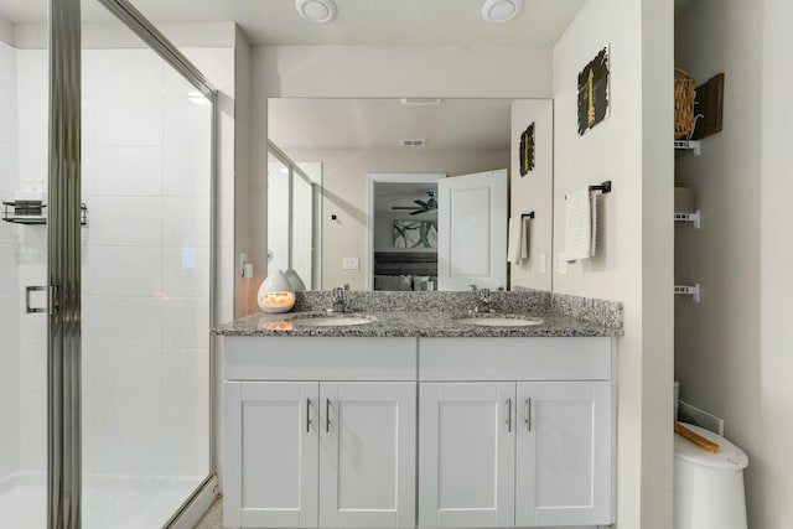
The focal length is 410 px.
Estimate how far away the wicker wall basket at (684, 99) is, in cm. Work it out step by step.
Opposite edges: (683, 70), (683, 139)
True size: about 27.2 cm
Apparent size = 139 - 70 = 69 px
Depth = focal length * true size / apparent size = 410 * 27.2 / 69 = 161.6 cm
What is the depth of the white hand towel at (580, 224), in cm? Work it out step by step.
Opposite edges: (582, 187), (580, 260)
True size: about 31.6 cm
Apparent size = sqrt((582 - 580)^2 + (260 - 187)^2) = 73 px
Depth = focal length * true size / apparent size = 410 * 31.6 / 73 = 177.5 cm
